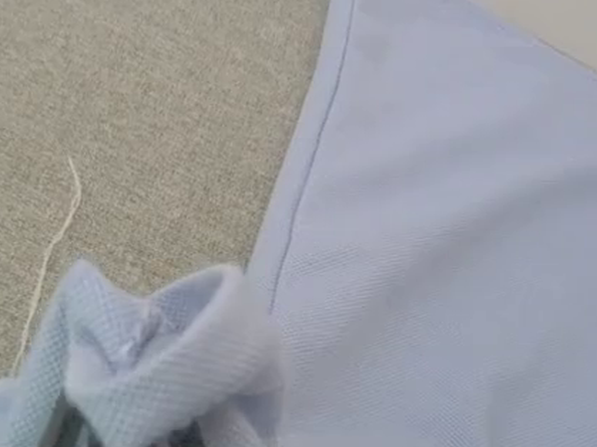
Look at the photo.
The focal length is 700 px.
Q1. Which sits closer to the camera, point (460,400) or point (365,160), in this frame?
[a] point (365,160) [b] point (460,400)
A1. b

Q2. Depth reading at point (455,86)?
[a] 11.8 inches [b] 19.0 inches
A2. a

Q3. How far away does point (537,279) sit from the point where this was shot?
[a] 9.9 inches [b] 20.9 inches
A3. a

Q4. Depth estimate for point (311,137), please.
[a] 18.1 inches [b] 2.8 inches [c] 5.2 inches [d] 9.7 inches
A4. d

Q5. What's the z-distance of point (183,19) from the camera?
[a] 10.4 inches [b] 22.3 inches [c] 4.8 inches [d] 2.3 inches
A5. a

